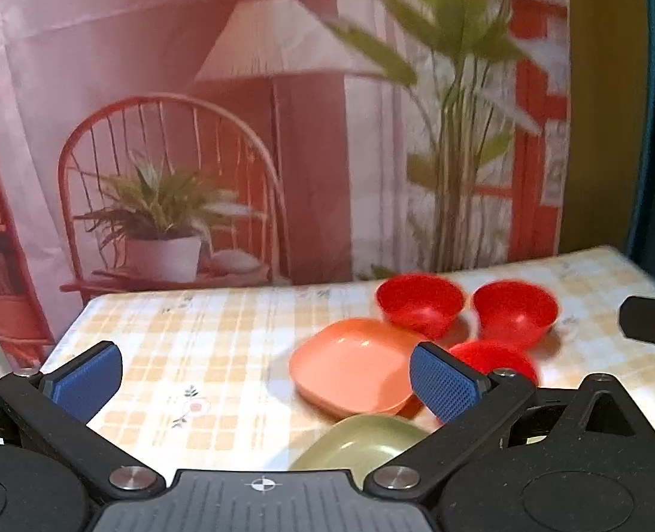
Can the camera see the table right now? Return a boolean.
True

Give a pixel on the pale green plate, and its distance along the optical axis in inches.
(x=360, y=443), 16in

Point to a printed fabric backdrop.
(x=184, y=75)

Point to an orange squarish plate, then give the depth in inches.
(x=354, y=365), 20in

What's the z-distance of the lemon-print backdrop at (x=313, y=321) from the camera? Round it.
Not found

